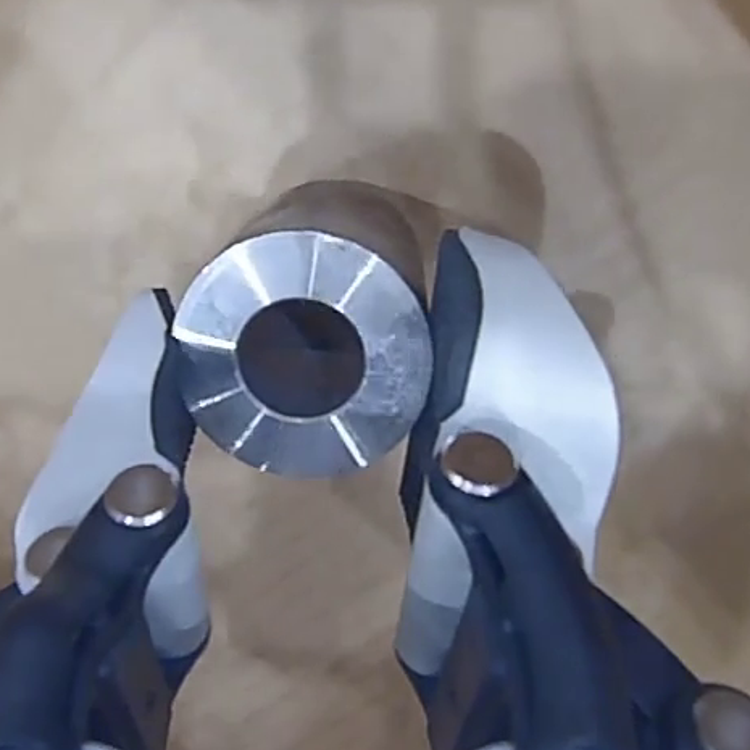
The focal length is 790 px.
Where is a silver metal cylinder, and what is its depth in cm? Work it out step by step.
Location: (302, 329)
Opposite edges: (177, 344), (426, 317)
Apparent size = sqrt((426 - 177)^2 + (344 - 317)^2) = 250 px
True size: about 3.6 cm
Depth = focal length * true size / apparent size = 790 * 3.6 / 250 = 11.4 cm
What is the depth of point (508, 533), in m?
0.08
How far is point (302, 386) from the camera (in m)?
0.12
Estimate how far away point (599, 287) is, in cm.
16.1
